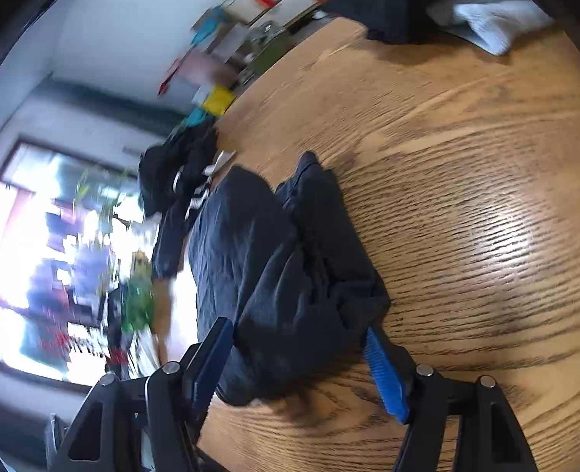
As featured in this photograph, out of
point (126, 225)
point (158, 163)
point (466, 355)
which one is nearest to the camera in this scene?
point (466, 355)

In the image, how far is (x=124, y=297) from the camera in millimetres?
492

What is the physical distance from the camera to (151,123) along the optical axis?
2287 millimetres

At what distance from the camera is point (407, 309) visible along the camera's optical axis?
122mm

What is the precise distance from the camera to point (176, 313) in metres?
0.388

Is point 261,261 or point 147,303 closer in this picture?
point 261,261

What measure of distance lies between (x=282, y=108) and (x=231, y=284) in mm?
269

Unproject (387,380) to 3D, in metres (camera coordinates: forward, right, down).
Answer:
(0.072, 0.037, 0.054)

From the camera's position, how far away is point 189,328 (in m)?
0.331

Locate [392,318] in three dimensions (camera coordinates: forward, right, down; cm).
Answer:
(12.7, 6.2, 4.8)

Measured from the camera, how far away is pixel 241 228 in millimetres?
156

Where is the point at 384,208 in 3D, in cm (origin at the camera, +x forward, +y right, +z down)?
(15.4, 6.5, -2.0)

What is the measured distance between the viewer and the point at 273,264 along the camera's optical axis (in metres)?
0.135

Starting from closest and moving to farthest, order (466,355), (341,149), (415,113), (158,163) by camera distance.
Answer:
(466,355) < (415,113) < (341,149) < (158,163)

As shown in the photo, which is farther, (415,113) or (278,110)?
(278,110)

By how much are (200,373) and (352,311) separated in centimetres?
8.6

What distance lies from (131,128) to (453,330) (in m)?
3.138

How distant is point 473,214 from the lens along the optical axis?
108mm

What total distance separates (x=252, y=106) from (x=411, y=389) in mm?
469

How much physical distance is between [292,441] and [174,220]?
0.431 metres

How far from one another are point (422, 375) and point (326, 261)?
9.1cm

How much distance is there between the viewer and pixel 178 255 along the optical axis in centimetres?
43.4
